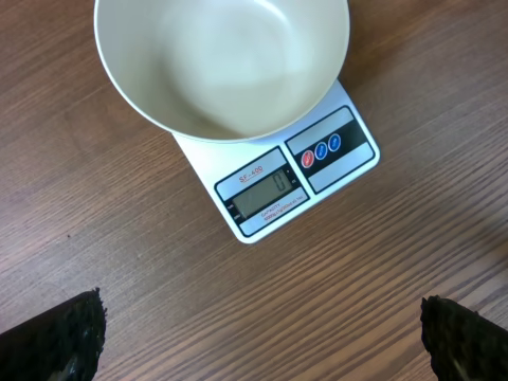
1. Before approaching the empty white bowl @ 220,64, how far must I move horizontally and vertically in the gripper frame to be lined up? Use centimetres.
It's 4.4 cm to the left and 4.0 cm up.
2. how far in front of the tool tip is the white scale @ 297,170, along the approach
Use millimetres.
213 mm forward.
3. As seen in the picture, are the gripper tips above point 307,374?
Yes.
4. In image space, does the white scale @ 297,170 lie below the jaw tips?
No.
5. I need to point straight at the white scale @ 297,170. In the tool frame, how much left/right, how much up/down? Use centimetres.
The alignment correction needed for the white scale @ 297,170 in the gripper's own frame is 2.4 cm to the right and 4.7 cm down.
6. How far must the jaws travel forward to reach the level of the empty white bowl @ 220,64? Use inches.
Something like 9.7 in.
